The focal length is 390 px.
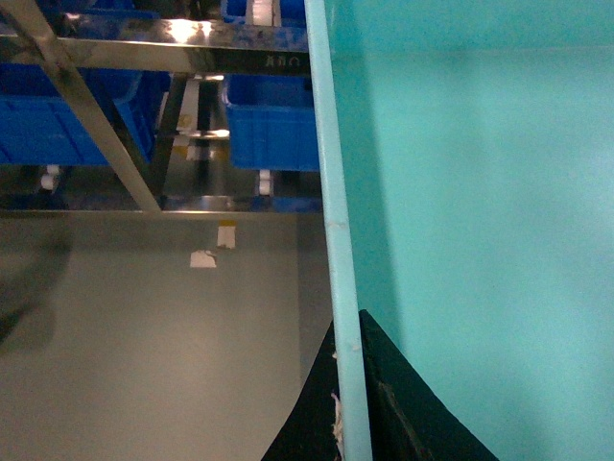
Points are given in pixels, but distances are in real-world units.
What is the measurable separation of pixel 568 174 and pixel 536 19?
0.247 ft

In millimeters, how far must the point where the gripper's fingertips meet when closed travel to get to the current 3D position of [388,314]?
65

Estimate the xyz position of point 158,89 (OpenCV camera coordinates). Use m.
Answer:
(-0.340, -0.327, 0.857)

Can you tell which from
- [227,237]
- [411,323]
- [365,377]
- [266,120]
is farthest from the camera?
[227,237]

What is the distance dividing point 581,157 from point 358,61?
0.12 meters

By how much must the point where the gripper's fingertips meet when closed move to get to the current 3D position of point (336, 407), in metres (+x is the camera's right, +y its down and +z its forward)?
(-0.005, 0.006, -0.034)

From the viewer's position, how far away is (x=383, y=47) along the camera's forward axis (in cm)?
19.2

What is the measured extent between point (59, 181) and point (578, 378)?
906mm

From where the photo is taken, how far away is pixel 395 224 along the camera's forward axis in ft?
0.57

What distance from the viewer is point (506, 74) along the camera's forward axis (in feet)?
0.64

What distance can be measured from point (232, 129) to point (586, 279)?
66.8cm

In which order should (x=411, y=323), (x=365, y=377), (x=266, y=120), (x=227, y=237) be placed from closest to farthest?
(x=365, y=377) < (x=411, y=323) < (x=266, y=120) < (x=227, y=237)

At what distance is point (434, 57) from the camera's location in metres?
0.19

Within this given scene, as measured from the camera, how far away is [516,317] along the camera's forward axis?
0.543 ft

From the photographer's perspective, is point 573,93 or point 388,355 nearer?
point 388,355

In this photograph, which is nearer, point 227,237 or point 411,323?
point 411,323

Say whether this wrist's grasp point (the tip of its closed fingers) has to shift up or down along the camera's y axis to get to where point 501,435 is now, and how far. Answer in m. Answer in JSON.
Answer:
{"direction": "down", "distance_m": 0.054}

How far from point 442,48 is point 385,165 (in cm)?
7.1

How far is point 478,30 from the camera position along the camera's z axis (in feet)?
0.62

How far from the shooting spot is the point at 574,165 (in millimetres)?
186

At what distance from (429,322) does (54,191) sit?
85.0 cm

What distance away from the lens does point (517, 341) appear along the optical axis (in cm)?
16.2

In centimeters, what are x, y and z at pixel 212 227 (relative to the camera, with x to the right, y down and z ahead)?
(-26.0, -3.0, 100.5)

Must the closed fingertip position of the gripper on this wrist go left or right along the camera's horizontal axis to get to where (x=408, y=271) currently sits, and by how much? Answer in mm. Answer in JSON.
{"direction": "right", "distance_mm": 32}

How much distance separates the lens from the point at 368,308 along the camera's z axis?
0.527ft

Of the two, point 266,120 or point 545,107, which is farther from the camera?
point 266,120

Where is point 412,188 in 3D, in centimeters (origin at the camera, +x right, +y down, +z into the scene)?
(4.5, -2.3, 17.8)
